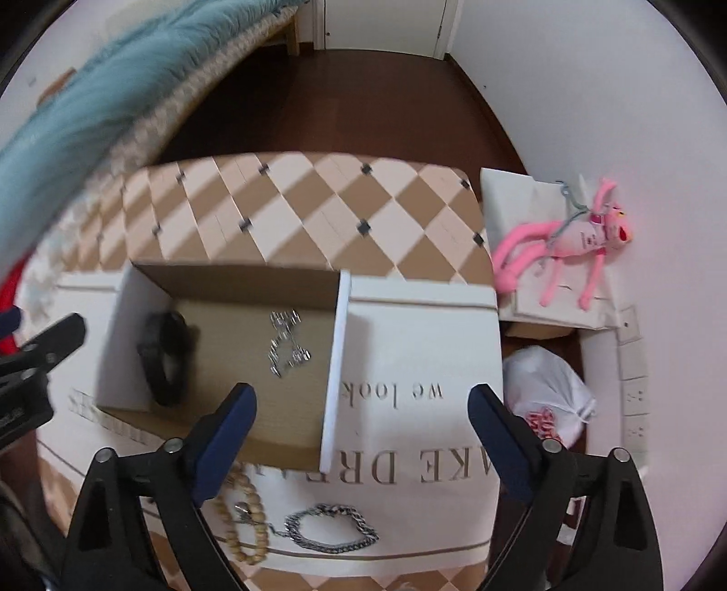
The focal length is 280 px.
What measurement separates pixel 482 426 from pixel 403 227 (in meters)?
0.218

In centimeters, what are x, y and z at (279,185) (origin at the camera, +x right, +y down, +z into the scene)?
(-9.1, -13.8, 28.0)

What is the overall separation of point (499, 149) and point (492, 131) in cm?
12.7

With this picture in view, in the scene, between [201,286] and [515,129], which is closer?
[201,286]

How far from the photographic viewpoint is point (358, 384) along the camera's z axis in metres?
0.218

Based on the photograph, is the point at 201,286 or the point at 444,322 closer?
the point at 201,286

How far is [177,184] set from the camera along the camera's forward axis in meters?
0.279

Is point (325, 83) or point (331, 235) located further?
point (325, 83)

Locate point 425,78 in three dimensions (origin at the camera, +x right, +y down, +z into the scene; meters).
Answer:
(0.385, -1.381, 1.221)

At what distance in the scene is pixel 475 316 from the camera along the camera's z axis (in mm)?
243

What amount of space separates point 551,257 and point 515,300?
0.695 ft

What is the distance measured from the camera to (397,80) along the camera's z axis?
118.0cm

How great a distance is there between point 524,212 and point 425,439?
2.138 feet

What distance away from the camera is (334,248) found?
0.842 feet

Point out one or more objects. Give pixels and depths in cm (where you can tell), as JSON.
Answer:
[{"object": "white plastic bag", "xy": [545, 390], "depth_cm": 52.7}, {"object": "checkered table", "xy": [318, 208], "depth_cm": 27.2}, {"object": "silver link bracelet", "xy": [331, 526]}, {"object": "pink plush toy", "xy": [571, 241], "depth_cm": 52.2}, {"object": "black watch", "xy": [162, 359], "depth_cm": 16.9}, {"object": "silver chain", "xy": [286, 344]}]

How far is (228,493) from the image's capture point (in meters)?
0.177

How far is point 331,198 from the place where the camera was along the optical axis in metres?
0.277

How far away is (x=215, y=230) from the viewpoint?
258mm
